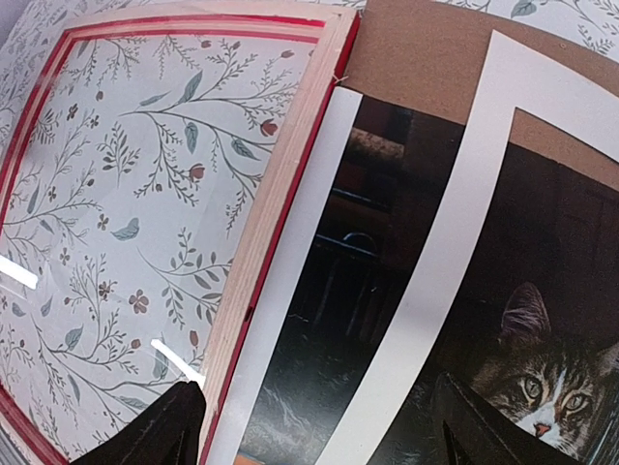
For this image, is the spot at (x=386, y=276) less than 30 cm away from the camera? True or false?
True.

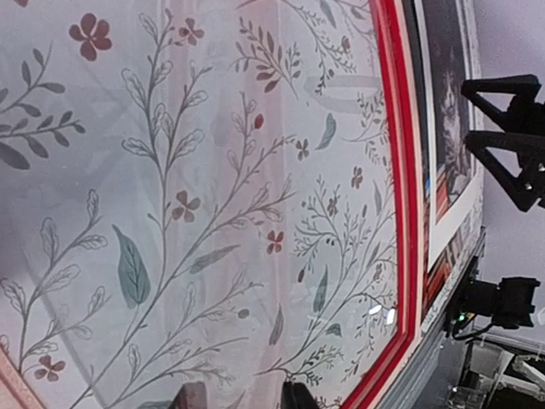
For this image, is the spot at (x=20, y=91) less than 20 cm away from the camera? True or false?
True.

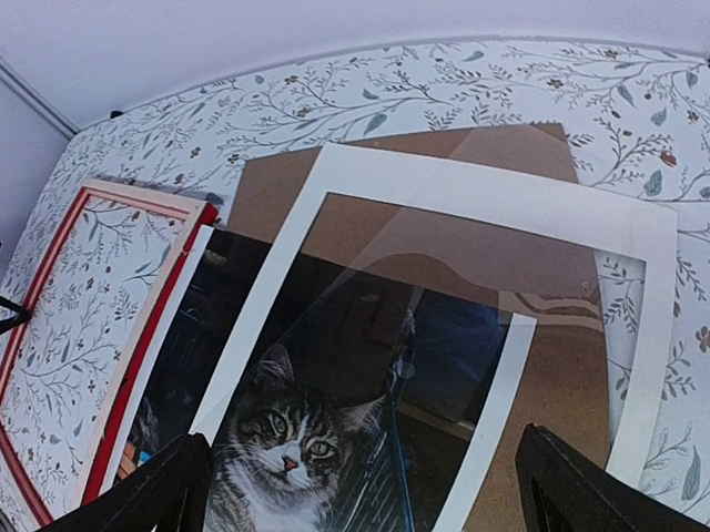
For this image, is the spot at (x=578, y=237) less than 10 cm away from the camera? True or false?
False.

